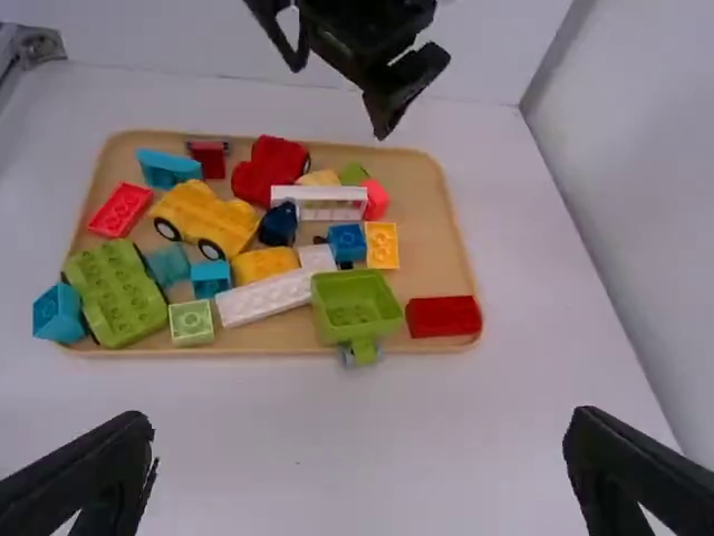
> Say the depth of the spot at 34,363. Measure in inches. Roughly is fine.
13 inches
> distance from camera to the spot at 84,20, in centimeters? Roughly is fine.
51 centimeters
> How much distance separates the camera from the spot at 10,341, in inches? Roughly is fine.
14 inches
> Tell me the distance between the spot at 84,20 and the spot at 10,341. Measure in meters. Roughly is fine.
0.39 meters
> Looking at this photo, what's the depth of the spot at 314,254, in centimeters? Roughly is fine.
42 centimeters
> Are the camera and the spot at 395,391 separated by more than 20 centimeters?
yes
